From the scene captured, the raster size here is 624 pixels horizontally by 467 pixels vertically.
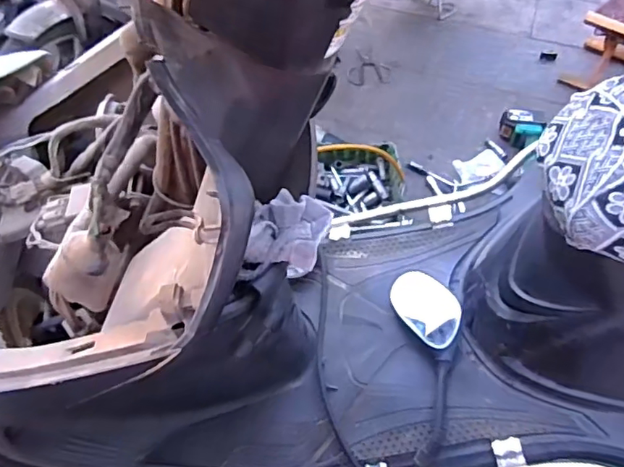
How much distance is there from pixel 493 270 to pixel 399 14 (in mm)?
1338

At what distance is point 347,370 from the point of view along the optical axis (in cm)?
81.8

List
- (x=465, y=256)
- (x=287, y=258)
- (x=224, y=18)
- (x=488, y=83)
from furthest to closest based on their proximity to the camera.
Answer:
(x=488, y=83)
(x=465, y=256)
(x=287, y=258)
(x=224, y=18)

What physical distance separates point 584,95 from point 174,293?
48.6cm

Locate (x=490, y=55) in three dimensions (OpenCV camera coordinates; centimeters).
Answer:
(58.6, -58.6, 175.7)

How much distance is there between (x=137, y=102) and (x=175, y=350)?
157mm

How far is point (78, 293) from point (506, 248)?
630 mm

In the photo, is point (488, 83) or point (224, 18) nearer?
point (224, 18)

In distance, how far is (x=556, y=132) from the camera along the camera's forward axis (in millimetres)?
590

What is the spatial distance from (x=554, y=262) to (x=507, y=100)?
1064mm

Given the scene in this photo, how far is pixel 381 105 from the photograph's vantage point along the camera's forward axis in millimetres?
1640

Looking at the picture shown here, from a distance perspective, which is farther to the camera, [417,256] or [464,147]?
[464,147]

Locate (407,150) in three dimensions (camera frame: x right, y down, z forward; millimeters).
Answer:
(272, -237, 1537)

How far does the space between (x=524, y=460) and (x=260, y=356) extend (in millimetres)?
373

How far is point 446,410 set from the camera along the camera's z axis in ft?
2.489

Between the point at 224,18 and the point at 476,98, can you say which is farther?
the point at 476,98

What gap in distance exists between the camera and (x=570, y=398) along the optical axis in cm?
73.7

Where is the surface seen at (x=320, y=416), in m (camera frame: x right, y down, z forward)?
(0.012, 0.261, 0.780)

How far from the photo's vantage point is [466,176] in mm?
1436

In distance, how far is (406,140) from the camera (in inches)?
61.48

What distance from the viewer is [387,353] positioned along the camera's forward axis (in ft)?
2.699

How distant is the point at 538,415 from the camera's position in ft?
2.422

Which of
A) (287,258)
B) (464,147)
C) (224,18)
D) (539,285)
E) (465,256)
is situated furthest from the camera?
(464,147)
